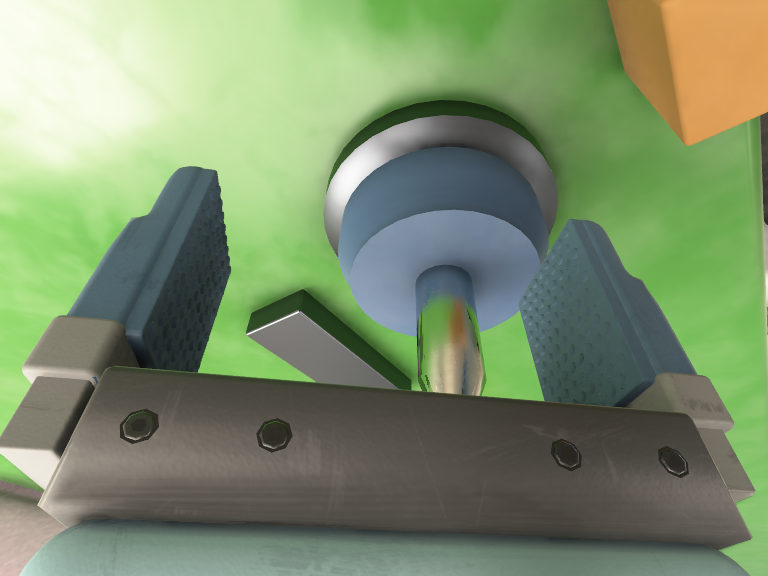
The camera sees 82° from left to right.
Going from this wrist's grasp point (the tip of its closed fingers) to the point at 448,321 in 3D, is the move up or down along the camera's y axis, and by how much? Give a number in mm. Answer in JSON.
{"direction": "down", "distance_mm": 26}

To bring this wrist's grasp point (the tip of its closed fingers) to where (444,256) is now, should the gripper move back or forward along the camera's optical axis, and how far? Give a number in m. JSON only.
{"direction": "forward", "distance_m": 0.058}

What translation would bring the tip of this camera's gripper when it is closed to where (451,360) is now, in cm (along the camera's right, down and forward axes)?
(2.3, 3.9, 2.9)

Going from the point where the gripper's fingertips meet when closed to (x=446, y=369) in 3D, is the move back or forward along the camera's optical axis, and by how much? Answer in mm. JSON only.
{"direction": "forward", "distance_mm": 28}

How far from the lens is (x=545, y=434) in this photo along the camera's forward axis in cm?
6.8

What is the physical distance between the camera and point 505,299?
0.21 m

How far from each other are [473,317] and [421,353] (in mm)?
27

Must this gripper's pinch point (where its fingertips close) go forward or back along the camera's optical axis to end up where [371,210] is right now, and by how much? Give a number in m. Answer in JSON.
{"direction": "forward", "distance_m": 0.054}

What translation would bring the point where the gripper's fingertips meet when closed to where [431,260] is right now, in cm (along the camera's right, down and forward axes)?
(1.9, 0.1, 6.0)

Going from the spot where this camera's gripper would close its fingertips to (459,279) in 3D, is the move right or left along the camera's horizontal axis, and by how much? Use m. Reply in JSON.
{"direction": "right", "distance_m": 0.031}

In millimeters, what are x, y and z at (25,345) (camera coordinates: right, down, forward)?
(-286, 46, 350)

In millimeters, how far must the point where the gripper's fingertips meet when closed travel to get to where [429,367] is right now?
55

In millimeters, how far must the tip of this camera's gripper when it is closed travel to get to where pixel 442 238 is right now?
55

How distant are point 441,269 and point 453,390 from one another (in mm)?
56

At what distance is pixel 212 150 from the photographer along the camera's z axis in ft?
0.71

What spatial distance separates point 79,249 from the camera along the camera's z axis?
269 millimetres

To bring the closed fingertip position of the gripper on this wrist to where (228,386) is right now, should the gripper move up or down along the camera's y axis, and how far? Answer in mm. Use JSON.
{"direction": "down", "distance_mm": 27}

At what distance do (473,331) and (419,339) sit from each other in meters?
0.02

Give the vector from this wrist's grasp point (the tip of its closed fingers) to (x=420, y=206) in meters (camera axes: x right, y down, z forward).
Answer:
(0.013, -0.020, 0.044)

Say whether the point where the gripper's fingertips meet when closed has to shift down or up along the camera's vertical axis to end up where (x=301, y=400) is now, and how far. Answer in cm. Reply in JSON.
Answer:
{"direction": "down", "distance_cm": 2.9}
